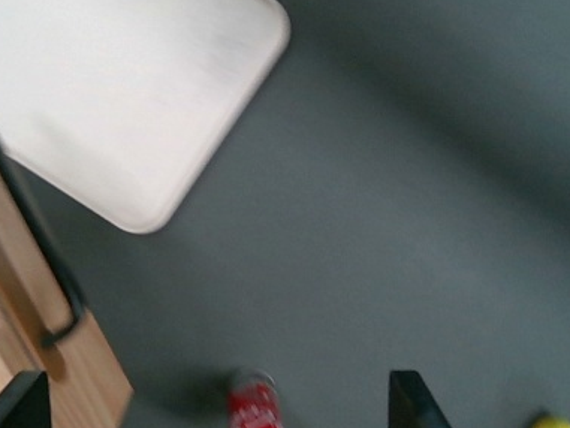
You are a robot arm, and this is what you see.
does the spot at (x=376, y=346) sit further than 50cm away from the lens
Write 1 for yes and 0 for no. 1
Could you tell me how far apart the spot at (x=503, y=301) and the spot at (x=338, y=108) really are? Best guess: 27.0cm.
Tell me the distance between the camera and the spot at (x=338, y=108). That's 57.9cm.
